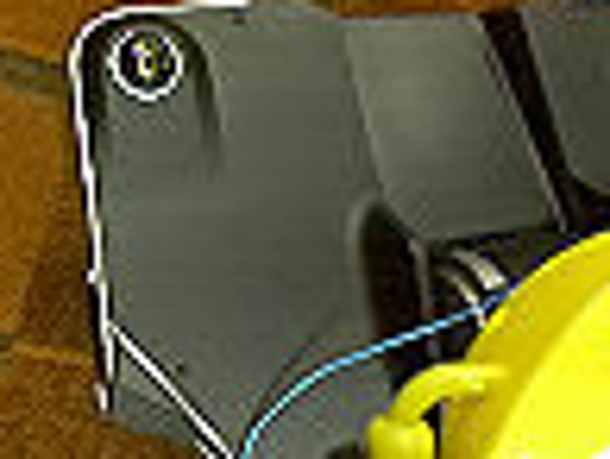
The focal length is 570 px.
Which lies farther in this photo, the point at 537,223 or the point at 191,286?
the point at 537,223

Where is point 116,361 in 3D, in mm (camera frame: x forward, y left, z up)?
(382, 126, -88)

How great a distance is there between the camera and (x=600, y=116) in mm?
575

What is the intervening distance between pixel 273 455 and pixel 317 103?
273 mm

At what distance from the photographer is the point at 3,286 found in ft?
2.133

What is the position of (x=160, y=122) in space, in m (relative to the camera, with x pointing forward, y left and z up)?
(0.430, 0.109, 0.081)

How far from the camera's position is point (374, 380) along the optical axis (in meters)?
0.414

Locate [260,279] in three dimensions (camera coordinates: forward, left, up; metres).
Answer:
(0.415, 0.032, -0.037)

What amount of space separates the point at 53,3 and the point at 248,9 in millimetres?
354

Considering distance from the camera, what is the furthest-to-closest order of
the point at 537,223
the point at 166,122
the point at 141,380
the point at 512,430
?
the point at 537,223, the point at 166,122, the point at 141,380, the point at 512,430

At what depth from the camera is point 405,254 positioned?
0.421 meters

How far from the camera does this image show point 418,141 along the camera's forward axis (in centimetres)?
52.3

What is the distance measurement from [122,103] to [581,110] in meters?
0.435

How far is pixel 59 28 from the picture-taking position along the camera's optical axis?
0.703 metres

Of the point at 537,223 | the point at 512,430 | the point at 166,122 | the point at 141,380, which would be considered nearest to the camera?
the point at 512,430

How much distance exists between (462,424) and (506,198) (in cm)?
43.2

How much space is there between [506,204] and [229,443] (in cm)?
32.3

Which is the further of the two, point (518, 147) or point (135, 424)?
point (518, 147)

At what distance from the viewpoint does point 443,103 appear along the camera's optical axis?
546mm

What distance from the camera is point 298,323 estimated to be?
1.354ft

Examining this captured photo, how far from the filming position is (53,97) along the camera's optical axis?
68.9cm

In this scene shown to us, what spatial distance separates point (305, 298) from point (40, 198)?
1.347 ft

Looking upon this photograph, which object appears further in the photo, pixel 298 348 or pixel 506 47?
pixel 506 47
